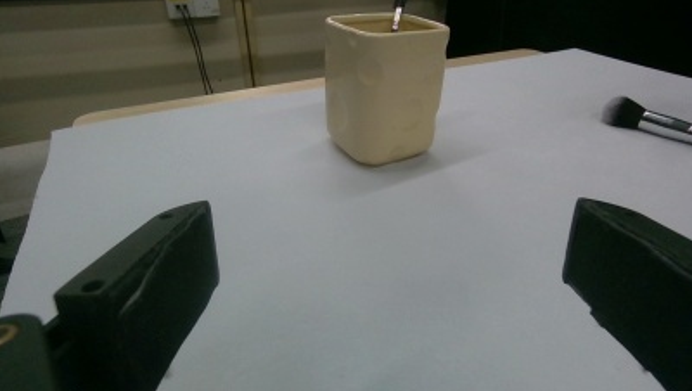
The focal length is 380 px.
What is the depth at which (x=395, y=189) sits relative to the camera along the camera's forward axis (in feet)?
0.967

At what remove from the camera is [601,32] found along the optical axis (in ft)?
3.505

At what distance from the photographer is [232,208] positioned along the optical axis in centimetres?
27.5

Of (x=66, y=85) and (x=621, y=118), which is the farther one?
(x=66, y=85)

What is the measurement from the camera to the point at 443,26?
0.933 feet

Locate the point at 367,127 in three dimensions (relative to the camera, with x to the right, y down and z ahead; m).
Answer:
(0.017, -0.054, 0.296)

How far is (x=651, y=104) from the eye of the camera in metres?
0.448

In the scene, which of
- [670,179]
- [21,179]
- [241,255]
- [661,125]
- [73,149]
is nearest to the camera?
[241,255]

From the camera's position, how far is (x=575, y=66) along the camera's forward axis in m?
0.573

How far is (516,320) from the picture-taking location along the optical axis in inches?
7.70

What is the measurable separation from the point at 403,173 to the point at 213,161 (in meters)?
0.165

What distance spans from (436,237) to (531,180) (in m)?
0.117

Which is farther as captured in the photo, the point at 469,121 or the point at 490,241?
the point at 469,121

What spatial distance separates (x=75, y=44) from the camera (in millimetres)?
1174

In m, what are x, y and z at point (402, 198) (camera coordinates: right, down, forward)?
(0.043, 0.002, 0.286)

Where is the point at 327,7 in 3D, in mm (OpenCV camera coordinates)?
(-74, -768, 1521)

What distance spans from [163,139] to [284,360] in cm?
27.2

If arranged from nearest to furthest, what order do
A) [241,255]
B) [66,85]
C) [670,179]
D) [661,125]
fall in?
[241,255], [670,179], [661,125], [66,85]

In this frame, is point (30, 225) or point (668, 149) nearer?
point (30, 225)

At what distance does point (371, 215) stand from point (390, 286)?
66mm

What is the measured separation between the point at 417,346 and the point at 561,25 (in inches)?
53.43

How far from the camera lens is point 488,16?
1.408 metres

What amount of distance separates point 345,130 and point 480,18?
1359 millimetres
